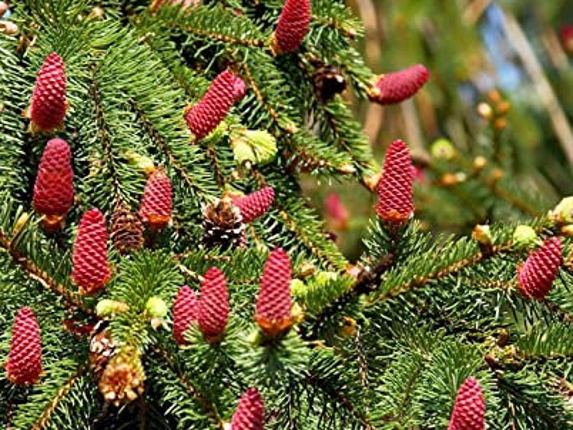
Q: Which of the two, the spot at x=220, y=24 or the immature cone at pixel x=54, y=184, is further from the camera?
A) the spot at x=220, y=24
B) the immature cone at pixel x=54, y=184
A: A) the spot at x=220, y=24
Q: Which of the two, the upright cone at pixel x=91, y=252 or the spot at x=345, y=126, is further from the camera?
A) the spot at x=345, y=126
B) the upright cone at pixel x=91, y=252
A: A) the spot at x=345, y=126
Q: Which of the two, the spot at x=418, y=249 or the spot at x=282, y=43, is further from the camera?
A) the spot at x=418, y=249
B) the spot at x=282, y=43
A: B) the spot at x=282, y=43
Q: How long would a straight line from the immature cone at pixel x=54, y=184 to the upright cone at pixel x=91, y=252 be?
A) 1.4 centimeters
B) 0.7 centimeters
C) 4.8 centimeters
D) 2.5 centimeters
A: C) 4.8 centimeters
